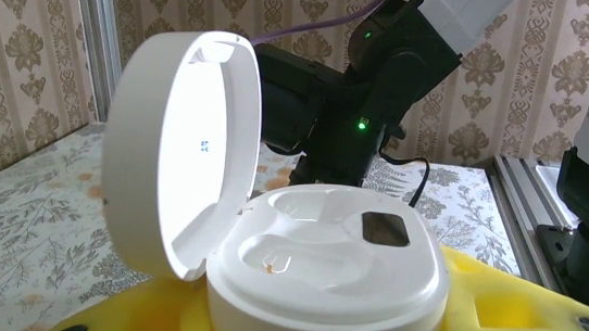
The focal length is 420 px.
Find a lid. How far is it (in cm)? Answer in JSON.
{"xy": [180, 149], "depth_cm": 7.4}
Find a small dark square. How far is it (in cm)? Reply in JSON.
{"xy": [383, 228], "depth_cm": 8.0}
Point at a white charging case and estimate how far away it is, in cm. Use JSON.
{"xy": [327, 274], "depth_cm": 6.5}
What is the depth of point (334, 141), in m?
0.326
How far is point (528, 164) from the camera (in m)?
0.703
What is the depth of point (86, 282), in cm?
41.7
